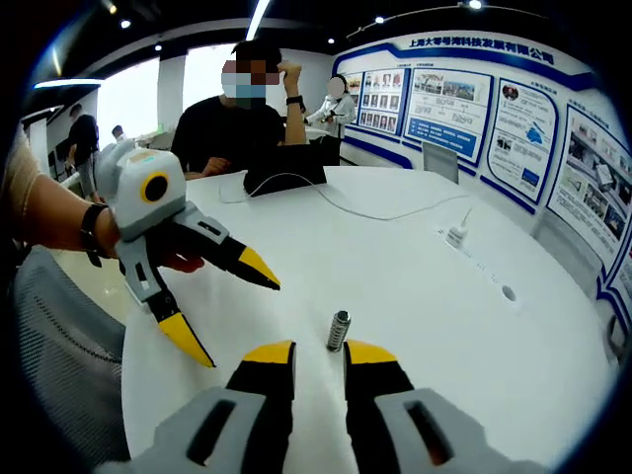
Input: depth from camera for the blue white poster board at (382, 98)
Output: 99.2in.
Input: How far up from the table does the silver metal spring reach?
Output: It's 2.2in tall.
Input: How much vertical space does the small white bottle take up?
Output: It's 1.6in tall.
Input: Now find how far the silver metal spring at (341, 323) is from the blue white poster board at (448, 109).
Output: ~101.0in
